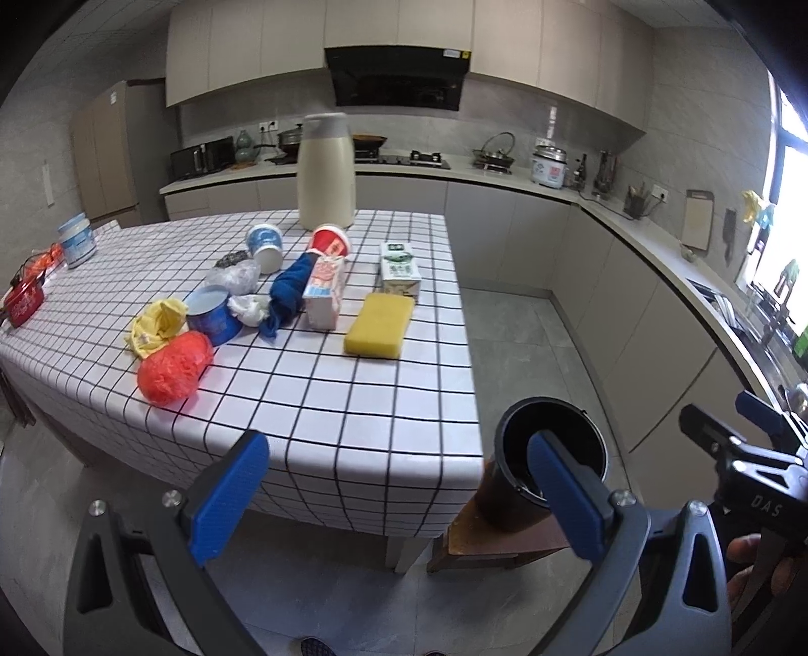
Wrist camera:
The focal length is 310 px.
Please compute the straight-line distance between the red cup near (x=329, y=242) and the black bin near (x=511, y=504).
(a) 1110 mm
(b) 546 mm
=> b
Could a parallel gripper set to 30 mm close around the yellow sponge near (x=377, y=331)?
(a) No
(b) Yes
=> a
Is the black bin near (x=511, y=504) farther from the camera than the blue cloth near (x=287, y=288), or is it the other way around?
(a) the black bin
(b) the blue cloth
=> a
Distance of the yellow sponge near (x=377, y=331) from the lens?
(a) 577 mm
(b) 350 mm
(c) 949 mm
=> b
